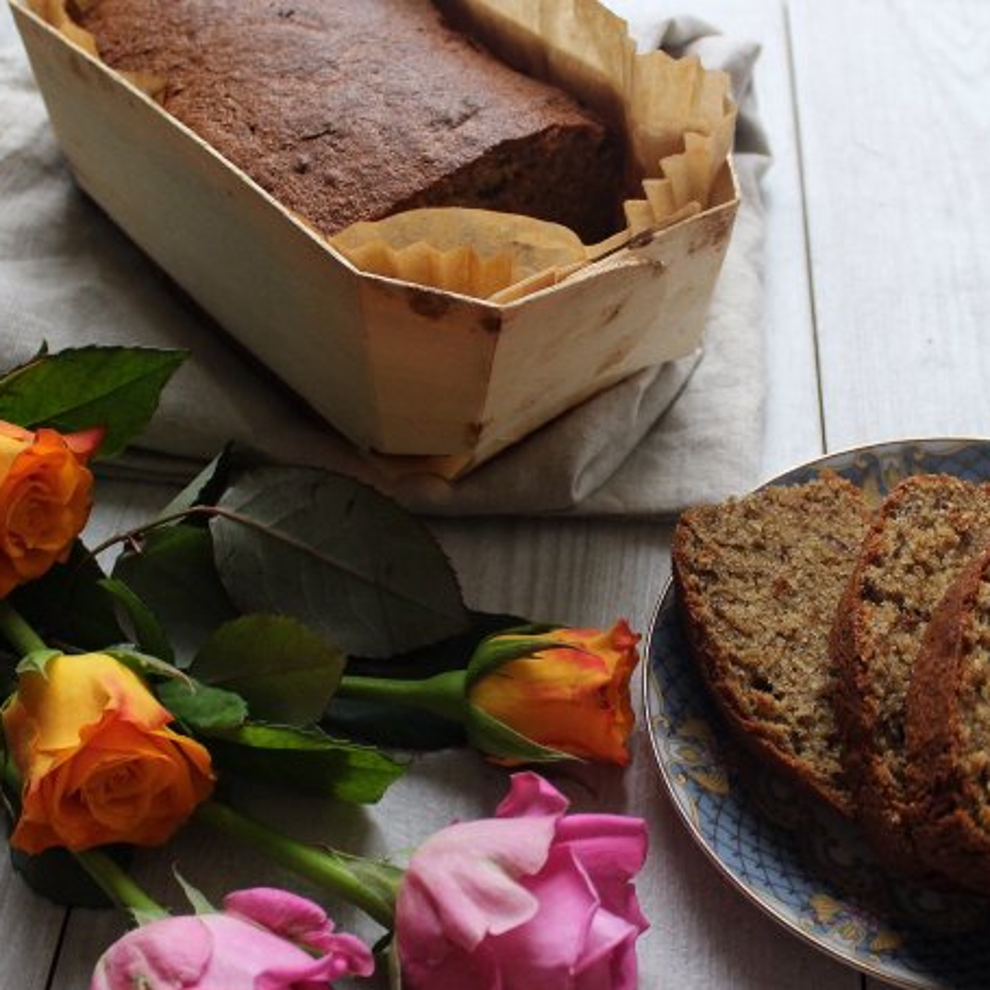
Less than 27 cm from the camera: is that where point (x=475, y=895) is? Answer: no
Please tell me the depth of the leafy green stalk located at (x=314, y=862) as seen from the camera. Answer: Maybe 47.5 cm.
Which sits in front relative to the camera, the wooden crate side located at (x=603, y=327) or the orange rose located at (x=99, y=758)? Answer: the orange rose
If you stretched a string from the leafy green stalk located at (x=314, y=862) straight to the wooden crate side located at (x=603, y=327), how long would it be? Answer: roughly 16.1 cm
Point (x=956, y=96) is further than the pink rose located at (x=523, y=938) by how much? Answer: 29.5 cm.
